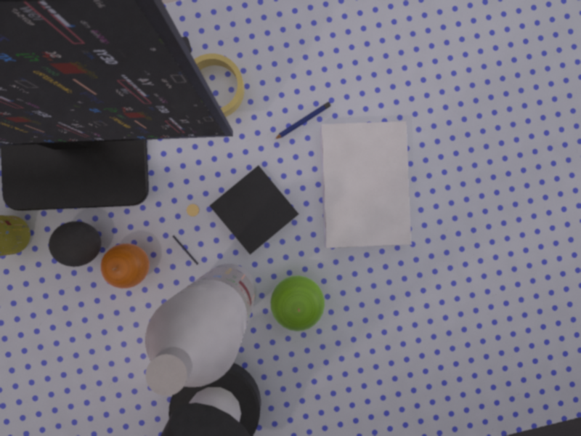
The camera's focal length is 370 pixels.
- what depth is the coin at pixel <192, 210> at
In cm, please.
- 57.6 cm
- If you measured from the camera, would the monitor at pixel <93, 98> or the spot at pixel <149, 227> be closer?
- The monitor at pixel <93, 98>
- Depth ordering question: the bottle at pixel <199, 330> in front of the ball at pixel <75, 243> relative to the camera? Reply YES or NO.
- YES
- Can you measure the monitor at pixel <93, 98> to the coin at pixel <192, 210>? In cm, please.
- 27.2 cm
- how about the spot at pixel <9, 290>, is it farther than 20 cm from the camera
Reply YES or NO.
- YES
